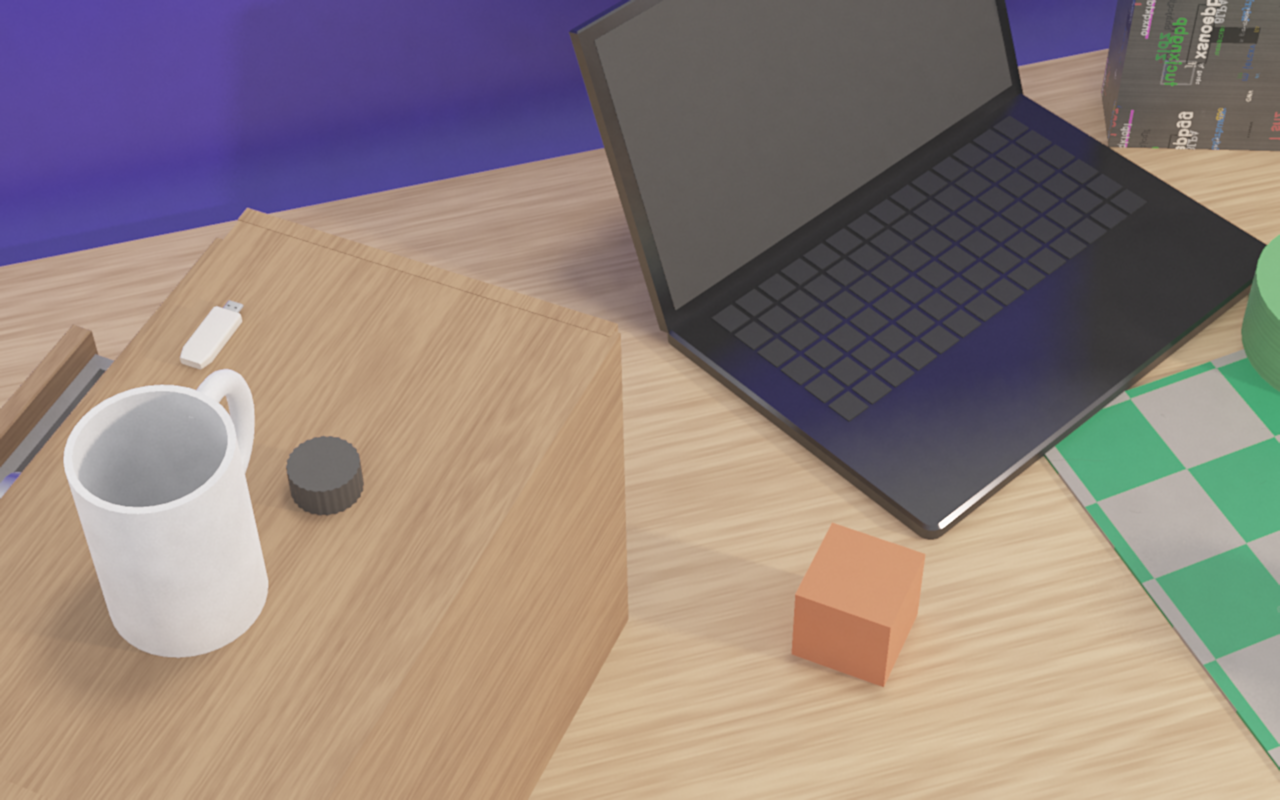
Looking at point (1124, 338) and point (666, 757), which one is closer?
point (666, 757)

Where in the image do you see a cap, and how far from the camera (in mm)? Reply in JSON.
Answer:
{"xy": [325, 475], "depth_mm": 944}

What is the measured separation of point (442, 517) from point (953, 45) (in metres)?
0.591

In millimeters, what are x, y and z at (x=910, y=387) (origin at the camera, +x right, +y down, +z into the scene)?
(154, -7, 1273)

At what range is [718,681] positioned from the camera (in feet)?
3.783

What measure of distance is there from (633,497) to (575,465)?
223 millimetres

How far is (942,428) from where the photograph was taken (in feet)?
4.108

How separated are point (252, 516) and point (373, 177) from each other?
589 millimetres

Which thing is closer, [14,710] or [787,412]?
[14,710]

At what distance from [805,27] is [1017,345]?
223 millimetres

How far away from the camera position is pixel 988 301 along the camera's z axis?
131.7 cm

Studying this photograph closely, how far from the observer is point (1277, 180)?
140.4cm

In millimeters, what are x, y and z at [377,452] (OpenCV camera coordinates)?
(-114, 23, 974)

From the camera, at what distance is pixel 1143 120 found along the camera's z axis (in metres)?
1.408

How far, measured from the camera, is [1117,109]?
1403 millimetres

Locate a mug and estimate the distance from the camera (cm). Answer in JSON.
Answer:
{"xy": [188, 544], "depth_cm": 85.4}

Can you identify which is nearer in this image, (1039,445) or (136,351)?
(136,351)

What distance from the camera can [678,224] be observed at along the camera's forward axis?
128.9 centimetres

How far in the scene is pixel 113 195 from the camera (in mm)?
1401
